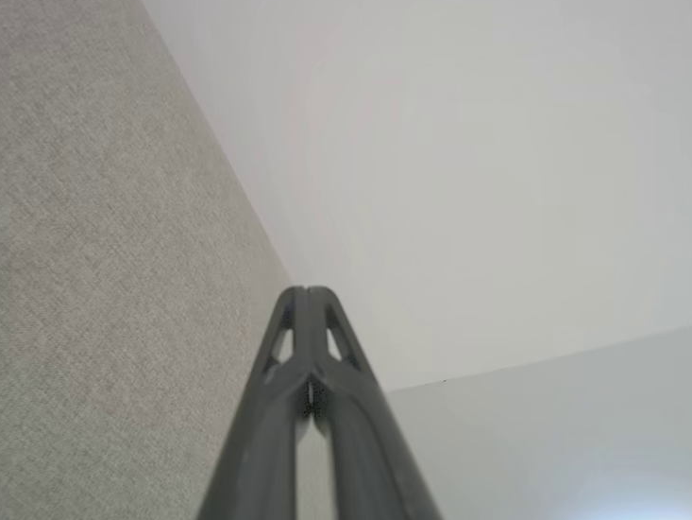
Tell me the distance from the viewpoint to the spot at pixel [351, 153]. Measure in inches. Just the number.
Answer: 23.4
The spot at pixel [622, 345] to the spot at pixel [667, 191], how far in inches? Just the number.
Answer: 12.0
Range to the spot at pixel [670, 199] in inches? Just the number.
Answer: 23.8
